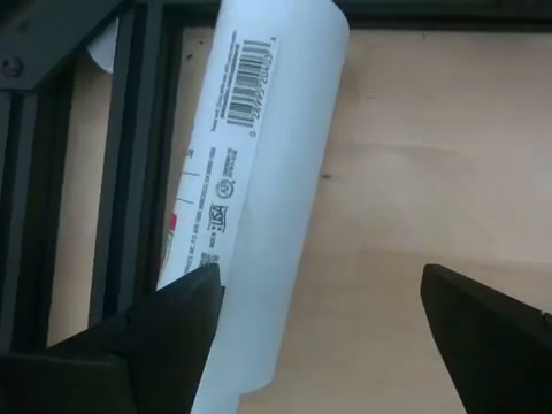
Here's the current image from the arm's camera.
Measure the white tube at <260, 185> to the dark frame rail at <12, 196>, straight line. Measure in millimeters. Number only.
119
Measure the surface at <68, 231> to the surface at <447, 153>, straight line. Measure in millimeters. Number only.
167
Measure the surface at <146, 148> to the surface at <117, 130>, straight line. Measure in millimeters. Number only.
14
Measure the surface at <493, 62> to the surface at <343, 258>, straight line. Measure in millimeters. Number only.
98
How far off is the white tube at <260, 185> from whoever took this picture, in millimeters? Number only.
114
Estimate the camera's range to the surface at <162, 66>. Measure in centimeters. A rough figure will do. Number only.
16
